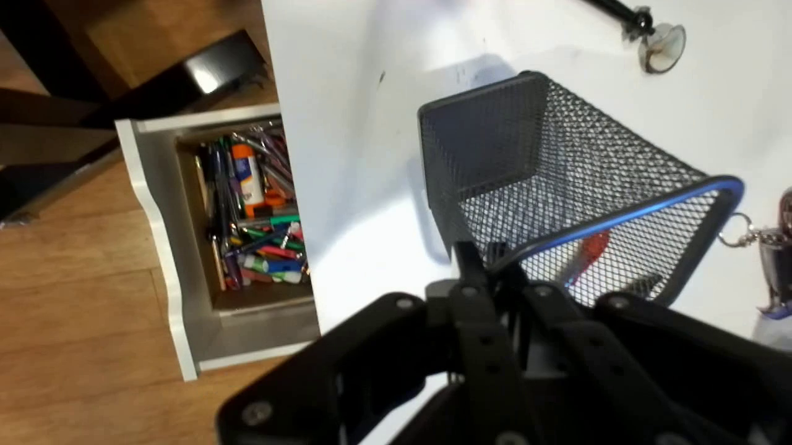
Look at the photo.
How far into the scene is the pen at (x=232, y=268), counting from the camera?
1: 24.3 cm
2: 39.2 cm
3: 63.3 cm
3
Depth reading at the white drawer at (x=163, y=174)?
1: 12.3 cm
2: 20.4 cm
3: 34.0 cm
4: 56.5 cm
4
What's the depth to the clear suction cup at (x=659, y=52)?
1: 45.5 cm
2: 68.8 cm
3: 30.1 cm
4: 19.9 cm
3
